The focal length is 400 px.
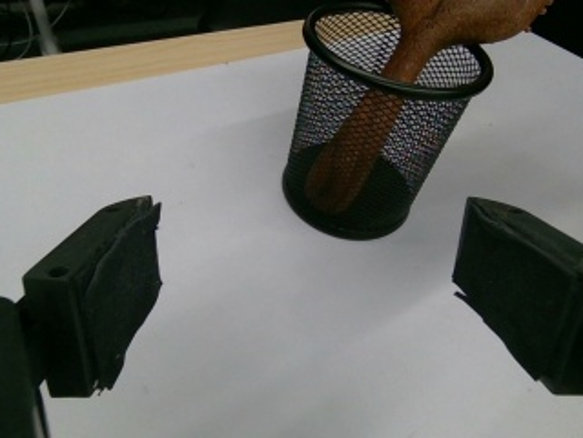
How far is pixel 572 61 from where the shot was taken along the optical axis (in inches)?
17.84

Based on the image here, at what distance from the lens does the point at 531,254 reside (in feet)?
0.260

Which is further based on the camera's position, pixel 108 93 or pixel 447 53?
pixel 108 93

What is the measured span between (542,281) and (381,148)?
4.69 inches

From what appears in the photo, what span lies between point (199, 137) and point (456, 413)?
0.220m

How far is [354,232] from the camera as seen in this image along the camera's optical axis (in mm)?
230

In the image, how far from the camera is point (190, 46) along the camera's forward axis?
1.286ft

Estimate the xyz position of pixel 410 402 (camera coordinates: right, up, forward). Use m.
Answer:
(0.053, -0.081, 0.176)

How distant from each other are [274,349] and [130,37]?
5.856 ft

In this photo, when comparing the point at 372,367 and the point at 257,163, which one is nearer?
the point at 372,367

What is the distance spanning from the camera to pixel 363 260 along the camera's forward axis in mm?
224

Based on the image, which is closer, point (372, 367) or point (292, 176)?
point (372, 367)

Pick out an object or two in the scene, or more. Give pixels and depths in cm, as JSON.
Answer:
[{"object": "handle", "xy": [365, 128], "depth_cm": 18.0}]

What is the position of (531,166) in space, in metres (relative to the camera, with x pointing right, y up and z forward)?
(0.184, 0.040, 0.306)

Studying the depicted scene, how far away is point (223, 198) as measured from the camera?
240 millimetres

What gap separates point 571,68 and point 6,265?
21.54 inches

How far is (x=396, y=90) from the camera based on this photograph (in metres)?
0.159

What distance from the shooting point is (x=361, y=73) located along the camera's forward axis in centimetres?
16.0
